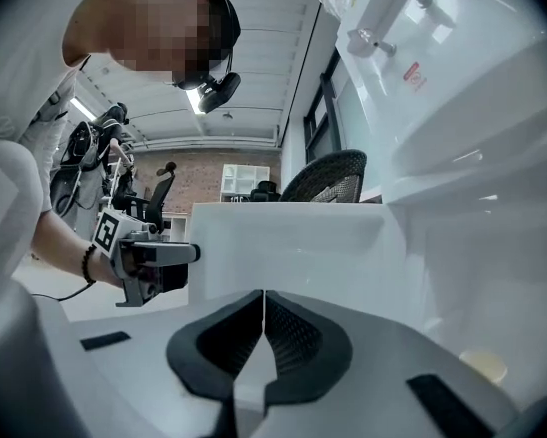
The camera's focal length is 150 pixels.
delta depth the spot at 158,186 vs the spot at 350,138, in feet? Digits only.
0.9

Hey, which is nearer the camera, the spot at 385,101 or the spot at 194,166?
spot at 385,101

From this vantage point, how far off is the spot at 218,137, in feet? Digits only.
9.9

How far off is the spot at 239,192 from whoever took this picture, in feet? Digits only.
10.1

